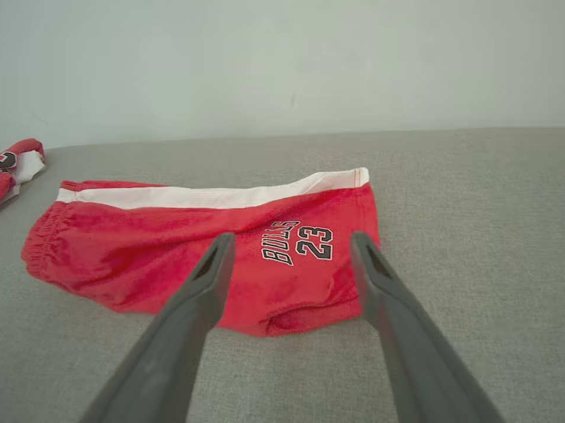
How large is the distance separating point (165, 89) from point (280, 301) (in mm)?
487

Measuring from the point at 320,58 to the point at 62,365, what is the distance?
1.590ft

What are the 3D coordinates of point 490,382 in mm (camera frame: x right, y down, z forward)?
(128, 106, 166)

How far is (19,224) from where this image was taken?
1.194ft

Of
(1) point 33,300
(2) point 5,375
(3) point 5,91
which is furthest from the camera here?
(3) point 5,91

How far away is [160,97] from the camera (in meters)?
0.550

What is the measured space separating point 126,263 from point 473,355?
0.859 feet

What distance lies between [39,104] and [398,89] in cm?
70.9

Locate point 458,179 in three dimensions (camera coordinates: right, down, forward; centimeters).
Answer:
(18.4, -3.4, 29.0)

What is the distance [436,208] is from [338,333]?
15.3 centimetres

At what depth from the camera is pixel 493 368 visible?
171mm

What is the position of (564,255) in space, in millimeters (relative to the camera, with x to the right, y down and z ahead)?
(227, 36, 212)

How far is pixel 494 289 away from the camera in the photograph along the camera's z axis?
203 millimetres

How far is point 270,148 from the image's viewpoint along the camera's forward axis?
395 mm

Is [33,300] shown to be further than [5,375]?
Yes

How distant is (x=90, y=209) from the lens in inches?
10.02

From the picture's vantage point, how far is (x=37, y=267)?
0.236 meters

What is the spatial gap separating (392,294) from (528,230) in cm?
24.2

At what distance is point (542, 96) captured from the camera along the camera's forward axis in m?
0.419

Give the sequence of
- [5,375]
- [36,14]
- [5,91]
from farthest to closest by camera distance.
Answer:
[5,91] > [36,14] > [5,375]

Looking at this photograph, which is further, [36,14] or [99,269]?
[36,14]

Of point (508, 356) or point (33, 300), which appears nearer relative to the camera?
point (508, 356)

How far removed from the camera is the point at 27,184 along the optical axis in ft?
1.435
